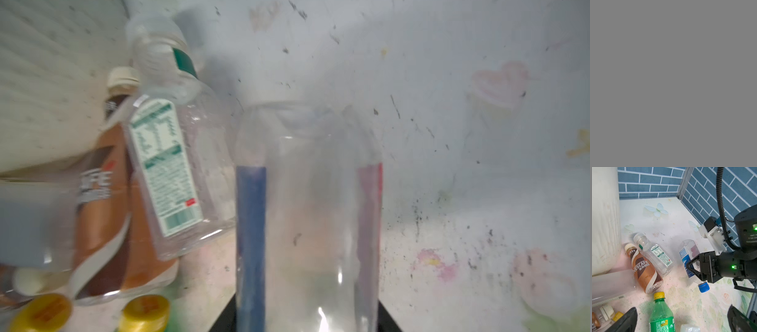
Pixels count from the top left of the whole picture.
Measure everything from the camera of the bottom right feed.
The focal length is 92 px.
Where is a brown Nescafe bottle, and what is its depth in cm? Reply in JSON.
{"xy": [645, 270], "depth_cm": 25.3}
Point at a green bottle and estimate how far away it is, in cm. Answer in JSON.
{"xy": [661, 314], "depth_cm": 22.2}
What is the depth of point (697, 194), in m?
0.60
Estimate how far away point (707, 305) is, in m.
0.34
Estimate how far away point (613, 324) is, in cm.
6.9
